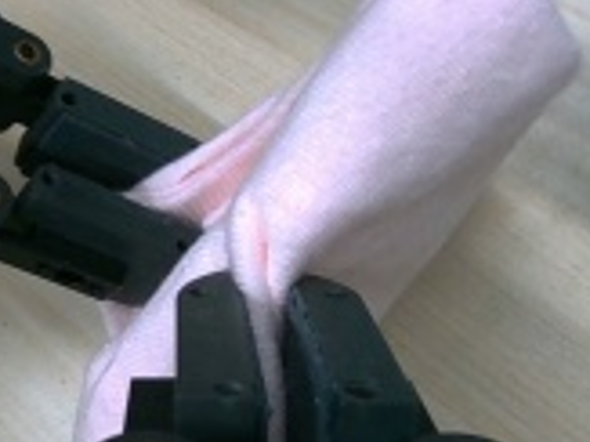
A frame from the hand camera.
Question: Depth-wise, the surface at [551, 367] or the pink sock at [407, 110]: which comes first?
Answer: Pretty sure it's the pink sock at [407, 110].

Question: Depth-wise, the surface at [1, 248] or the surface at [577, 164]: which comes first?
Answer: Pretty sure it's the surface at [1, 248].

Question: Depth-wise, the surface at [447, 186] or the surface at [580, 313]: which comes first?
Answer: Pretty sure it's the surface at [447, 186].

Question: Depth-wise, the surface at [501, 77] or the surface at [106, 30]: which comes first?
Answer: Pretty sure it's the surface at [501, 77].

